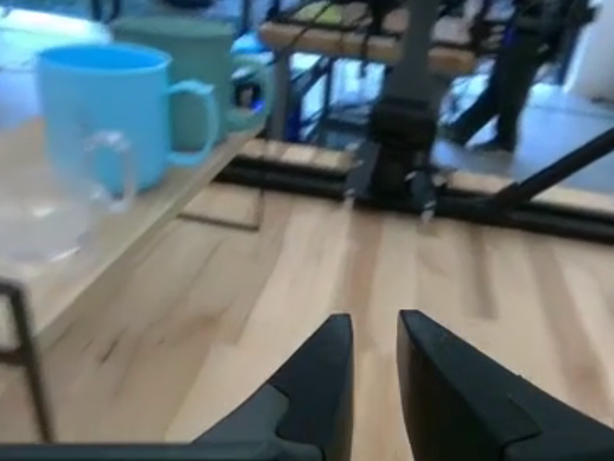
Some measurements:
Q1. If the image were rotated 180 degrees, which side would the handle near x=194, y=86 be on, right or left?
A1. right

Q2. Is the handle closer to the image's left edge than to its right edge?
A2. yes

